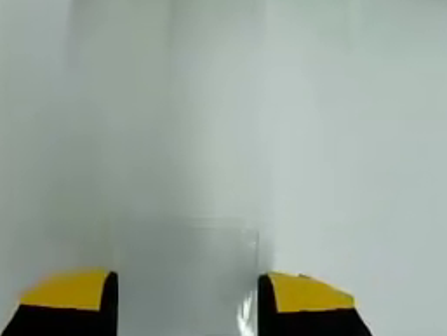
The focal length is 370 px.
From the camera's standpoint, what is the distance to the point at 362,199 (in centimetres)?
14.1

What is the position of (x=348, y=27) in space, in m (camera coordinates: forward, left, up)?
(0.143, -0.055, 0.058)

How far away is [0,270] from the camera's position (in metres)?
0.121

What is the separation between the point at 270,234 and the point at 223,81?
60mm

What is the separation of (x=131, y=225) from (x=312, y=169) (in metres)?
0.070

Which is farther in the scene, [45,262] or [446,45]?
[446,45]

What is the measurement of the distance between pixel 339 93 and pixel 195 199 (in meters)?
0.070

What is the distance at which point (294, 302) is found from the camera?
9.3 centimetres

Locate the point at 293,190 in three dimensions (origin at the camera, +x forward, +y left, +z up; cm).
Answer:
(13.7, -2.6, -0.9)

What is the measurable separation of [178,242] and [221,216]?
18mm

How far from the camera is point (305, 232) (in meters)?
0.137

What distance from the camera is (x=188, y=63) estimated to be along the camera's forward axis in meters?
0.133

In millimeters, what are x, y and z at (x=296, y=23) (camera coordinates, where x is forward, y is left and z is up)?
(140, -31, 58)

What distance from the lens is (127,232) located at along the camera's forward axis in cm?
12.9

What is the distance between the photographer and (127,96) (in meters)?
0.130

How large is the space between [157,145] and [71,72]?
0.142ft

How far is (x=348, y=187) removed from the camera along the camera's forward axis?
140 millimetres

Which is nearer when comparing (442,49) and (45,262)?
(45,262)

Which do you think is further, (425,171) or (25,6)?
(425,171)

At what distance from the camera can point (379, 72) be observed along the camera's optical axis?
0.144 metres

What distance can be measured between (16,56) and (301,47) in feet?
0.377
